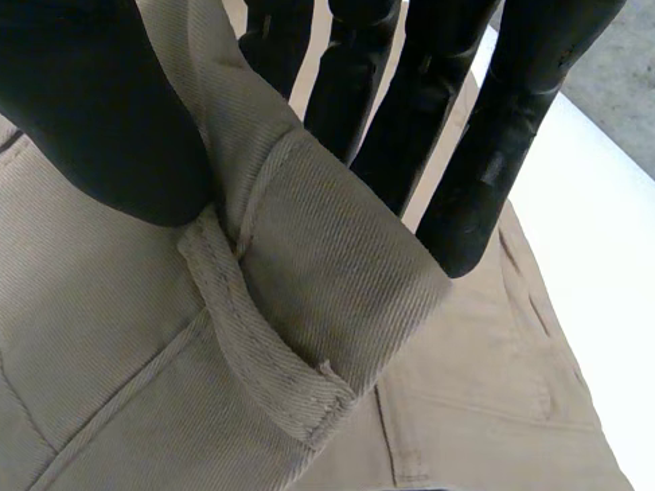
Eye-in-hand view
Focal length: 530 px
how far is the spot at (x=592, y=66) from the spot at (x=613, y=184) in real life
16 cm
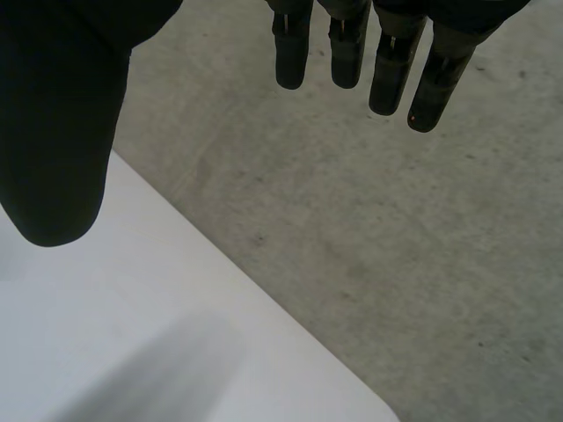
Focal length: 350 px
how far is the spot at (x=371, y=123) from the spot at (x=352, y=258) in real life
25 cm
